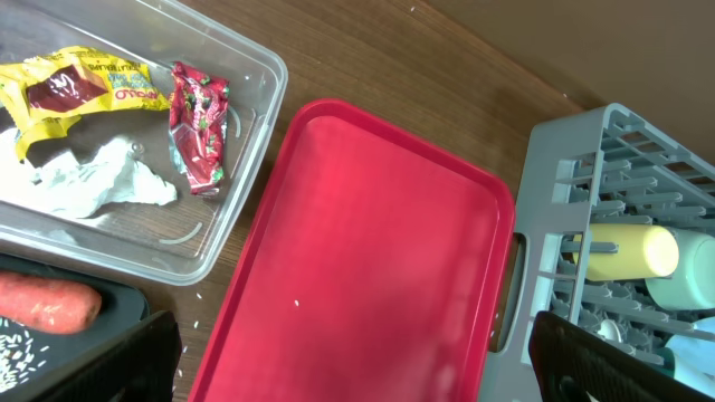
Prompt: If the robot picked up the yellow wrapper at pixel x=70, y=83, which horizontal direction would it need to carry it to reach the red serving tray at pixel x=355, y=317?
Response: Right

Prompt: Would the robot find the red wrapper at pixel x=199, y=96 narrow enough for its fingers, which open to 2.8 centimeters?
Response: Nope

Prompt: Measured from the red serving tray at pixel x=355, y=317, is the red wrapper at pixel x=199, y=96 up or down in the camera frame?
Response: Up

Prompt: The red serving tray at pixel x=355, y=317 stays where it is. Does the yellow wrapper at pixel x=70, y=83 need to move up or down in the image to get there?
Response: Down

